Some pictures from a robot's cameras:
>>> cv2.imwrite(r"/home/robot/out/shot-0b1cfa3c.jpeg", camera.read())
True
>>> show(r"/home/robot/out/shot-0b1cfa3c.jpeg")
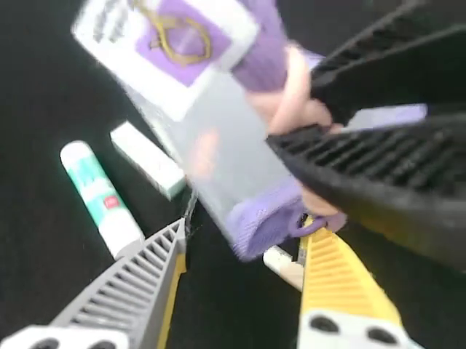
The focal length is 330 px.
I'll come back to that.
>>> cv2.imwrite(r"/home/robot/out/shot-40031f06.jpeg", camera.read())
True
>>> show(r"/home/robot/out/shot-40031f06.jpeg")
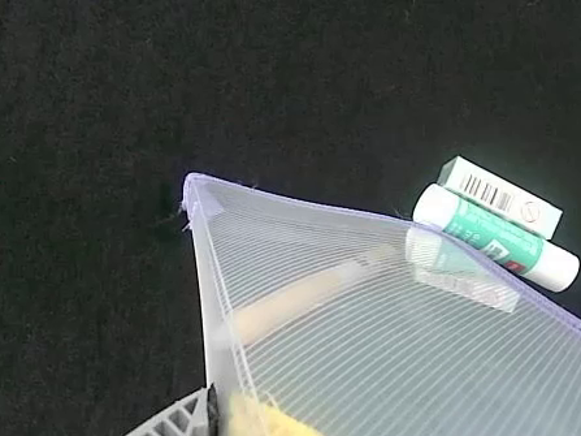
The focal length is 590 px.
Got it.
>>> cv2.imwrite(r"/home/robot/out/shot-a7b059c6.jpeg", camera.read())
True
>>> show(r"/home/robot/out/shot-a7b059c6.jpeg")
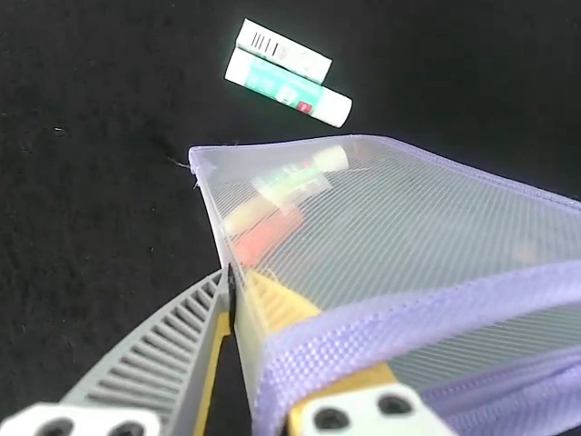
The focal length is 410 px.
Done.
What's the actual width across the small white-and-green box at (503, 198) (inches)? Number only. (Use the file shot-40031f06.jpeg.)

0.6

